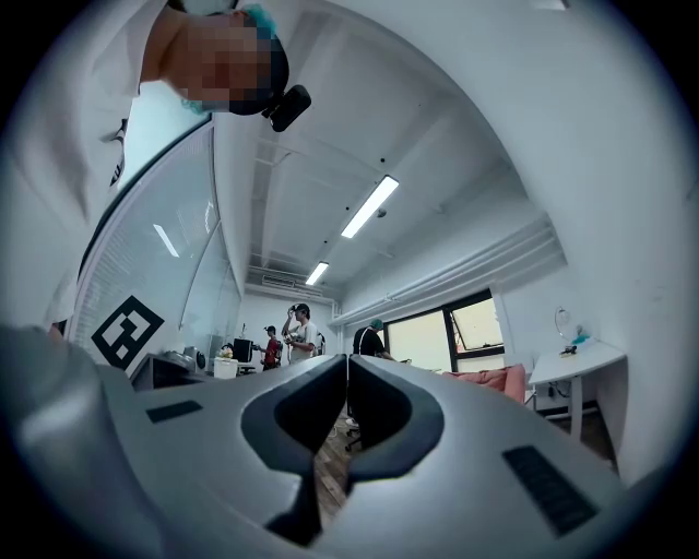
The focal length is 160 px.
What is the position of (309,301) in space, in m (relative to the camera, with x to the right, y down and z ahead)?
(-1.327, 0.839, 5.069)

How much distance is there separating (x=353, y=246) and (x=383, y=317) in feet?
5.806

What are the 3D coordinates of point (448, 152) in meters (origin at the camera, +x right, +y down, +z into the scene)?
(1.285, -1.638, 1.681)

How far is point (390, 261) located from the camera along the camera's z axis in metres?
3.605

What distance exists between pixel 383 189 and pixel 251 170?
1929mm

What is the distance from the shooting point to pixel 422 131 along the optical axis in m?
1.441

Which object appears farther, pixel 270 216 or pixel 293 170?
pixel 270 216

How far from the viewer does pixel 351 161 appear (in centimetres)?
196.7

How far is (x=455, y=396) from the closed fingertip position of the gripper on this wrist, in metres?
0.074

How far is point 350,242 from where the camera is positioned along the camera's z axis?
3.497 metres

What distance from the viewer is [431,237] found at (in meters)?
2.683

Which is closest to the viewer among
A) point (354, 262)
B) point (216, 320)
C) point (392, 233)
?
point (216, 320)

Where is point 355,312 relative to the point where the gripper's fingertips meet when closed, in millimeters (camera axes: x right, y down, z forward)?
(102, 826, 3682)

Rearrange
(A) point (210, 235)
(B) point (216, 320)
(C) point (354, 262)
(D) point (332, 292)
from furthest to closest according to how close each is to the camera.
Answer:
1. (D) point (332, 292)
2. (C) point (354, 262)
3. (B) point (216, 320)
4. (A) point (210, 235)

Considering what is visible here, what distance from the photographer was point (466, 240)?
6.827 feet

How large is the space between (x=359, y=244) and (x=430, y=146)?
89.80 inches

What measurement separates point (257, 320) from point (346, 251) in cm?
305.8

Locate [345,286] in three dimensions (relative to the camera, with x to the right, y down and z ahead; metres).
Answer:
(-0.187, 0.360, 5.279)

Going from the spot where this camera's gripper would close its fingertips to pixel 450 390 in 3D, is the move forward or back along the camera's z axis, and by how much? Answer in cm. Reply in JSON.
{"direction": "back", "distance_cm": 4.7}

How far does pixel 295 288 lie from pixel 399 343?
10.367ft

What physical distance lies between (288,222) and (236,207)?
120.9cm

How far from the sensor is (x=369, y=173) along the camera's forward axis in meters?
2.120

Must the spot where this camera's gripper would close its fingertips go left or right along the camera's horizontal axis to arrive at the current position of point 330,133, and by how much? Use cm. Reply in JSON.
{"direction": "left", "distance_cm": 25.2}

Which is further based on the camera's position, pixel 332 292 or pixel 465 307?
pixel 332 292

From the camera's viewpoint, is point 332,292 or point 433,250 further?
point 332,292

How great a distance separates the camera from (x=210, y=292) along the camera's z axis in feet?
5.524

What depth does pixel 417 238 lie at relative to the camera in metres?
2.990
